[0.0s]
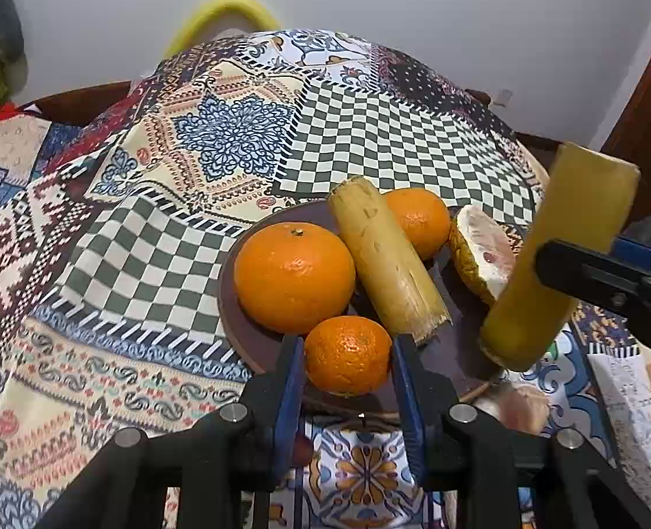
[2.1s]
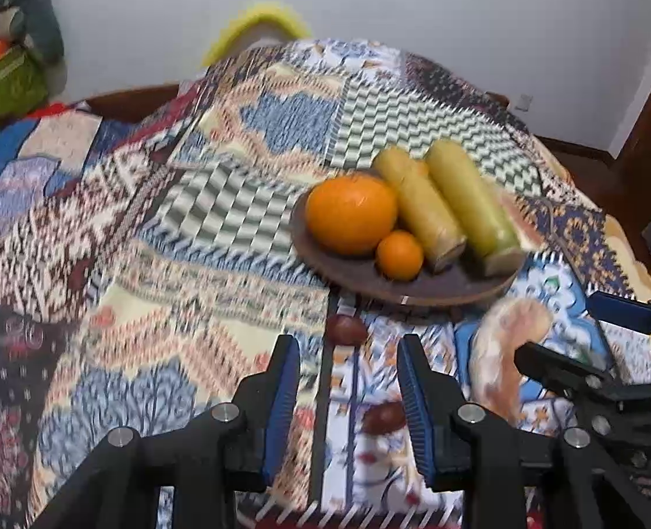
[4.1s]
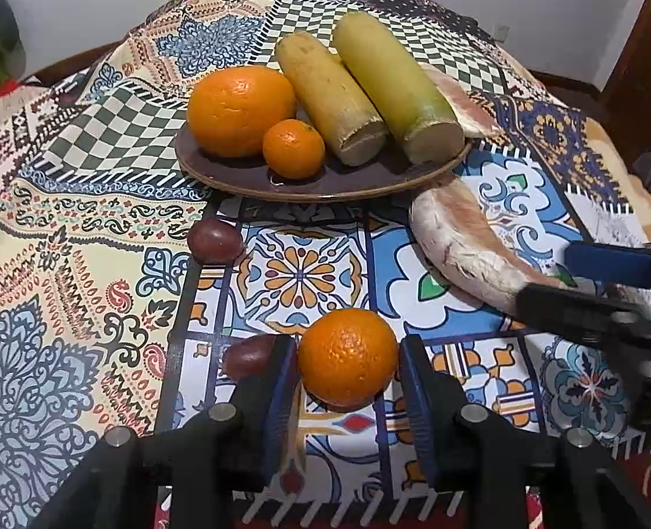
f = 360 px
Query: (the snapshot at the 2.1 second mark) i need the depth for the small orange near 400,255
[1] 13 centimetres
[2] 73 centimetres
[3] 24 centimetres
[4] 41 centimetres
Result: [3] 24 centimetres
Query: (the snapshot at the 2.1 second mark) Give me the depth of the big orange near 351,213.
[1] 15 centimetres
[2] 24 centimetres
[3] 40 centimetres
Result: [2] 24 centimetres
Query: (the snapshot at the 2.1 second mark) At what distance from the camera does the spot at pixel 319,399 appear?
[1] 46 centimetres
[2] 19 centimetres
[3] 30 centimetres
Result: [2] 19 centimetres
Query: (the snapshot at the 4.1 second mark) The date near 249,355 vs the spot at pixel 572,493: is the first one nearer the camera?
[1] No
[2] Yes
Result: [1] No
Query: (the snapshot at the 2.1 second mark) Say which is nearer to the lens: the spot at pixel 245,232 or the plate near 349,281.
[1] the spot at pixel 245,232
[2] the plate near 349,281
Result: [2] the plate near 349,281
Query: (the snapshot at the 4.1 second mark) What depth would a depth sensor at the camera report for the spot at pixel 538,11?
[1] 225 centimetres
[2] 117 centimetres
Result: [2] 117 centimetres
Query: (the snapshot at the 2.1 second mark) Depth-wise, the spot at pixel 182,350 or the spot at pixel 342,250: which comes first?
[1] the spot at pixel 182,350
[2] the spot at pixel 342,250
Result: [1] the spot at pixel 182,350
